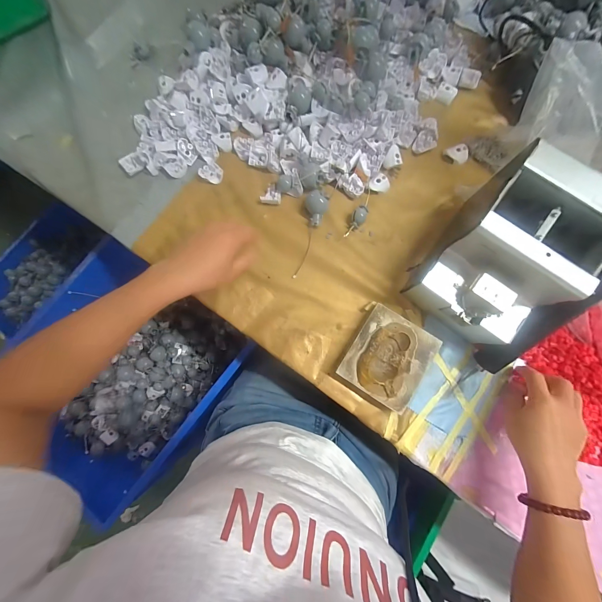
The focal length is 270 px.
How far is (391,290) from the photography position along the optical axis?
0.40 m

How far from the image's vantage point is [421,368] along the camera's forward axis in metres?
0.36

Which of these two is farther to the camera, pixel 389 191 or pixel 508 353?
pixel 389 191

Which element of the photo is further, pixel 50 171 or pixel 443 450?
pixel 50 171

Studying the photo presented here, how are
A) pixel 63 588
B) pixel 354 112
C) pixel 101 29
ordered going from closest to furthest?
pixel 63 588 < pixel 354 112 < pixel 101 29

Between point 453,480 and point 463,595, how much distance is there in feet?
1.76

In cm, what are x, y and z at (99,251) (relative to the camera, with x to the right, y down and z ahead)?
(-44.5, -10.9, 59.3)

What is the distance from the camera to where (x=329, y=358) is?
395 mm

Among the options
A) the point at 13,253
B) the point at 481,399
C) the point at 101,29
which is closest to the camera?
the point at 481,399

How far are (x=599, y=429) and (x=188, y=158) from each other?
2.382 feet

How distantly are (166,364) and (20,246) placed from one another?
2.888 ft

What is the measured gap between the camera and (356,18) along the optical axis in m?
0.45

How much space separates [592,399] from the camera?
0.36 metres

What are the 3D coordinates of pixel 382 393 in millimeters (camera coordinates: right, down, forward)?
(111, 125, 364)

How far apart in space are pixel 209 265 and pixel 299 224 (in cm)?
17.9

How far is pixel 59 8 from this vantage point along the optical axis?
1.735 feet

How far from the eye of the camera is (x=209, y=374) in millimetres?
715

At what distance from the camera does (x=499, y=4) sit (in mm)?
495

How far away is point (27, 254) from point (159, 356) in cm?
84.7

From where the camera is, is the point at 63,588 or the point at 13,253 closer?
the point at 63,588

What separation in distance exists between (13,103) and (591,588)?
3.500 ft

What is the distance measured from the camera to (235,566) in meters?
0.17

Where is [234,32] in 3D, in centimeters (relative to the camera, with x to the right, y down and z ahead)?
(-11.2, -45.3, 45.4)
